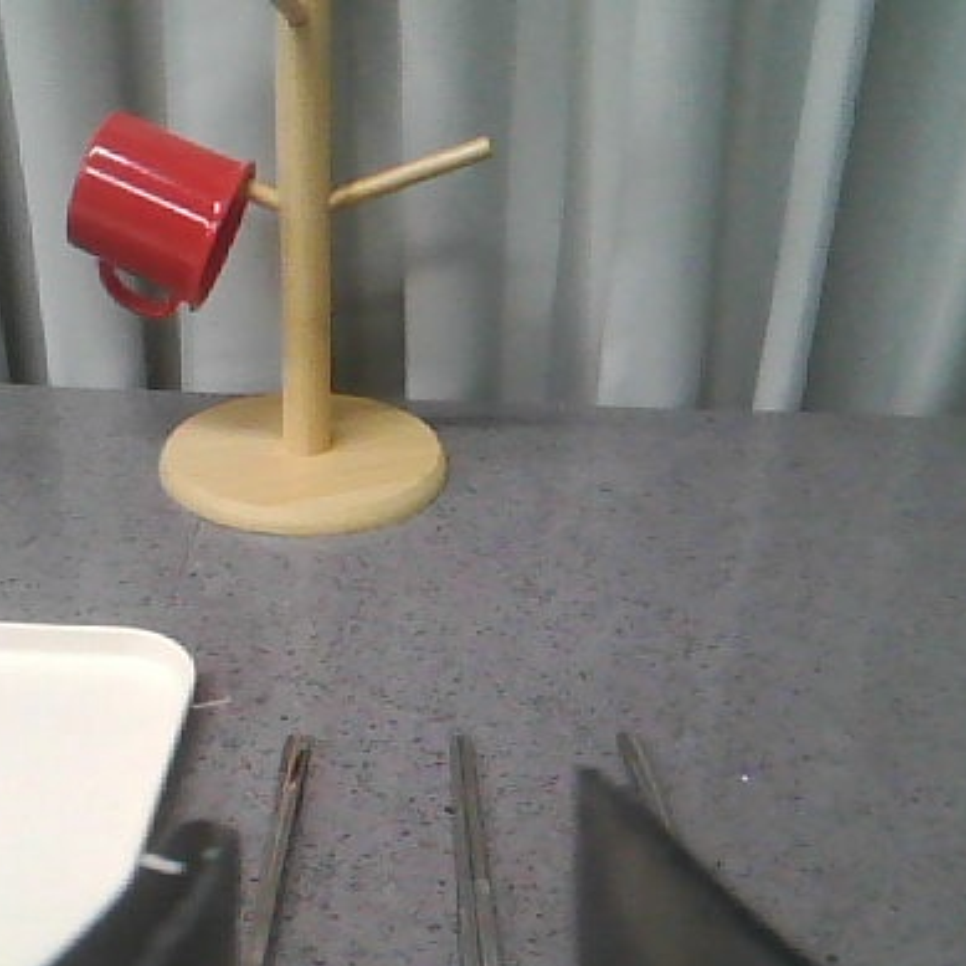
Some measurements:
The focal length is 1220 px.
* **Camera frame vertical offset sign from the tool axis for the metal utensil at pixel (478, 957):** down
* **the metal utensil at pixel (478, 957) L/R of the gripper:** right
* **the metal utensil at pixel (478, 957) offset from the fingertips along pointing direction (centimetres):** 20.0
